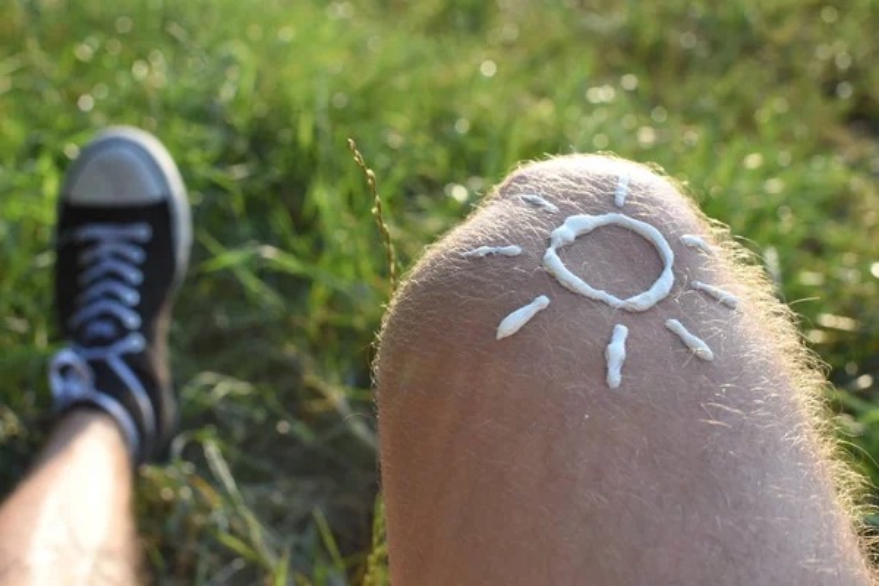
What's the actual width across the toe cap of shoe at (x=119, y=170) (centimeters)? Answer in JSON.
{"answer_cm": 6.9}
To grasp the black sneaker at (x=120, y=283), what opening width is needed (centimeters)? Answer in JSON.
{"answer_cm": 8.6}
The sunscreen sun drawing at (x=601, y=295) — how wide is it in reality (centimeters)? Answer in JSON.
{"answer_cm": 8.8}
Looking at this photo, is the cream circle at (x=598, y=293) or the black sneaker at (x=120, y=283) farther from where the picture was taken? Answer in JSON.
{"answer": "black sneaker"}
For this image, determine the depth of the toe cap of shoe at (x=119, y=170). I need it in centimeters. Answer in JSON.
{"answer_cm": 110.3}
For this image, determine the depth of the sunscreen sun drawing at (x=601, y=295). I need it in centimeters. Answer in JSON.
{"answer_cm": 65.2}
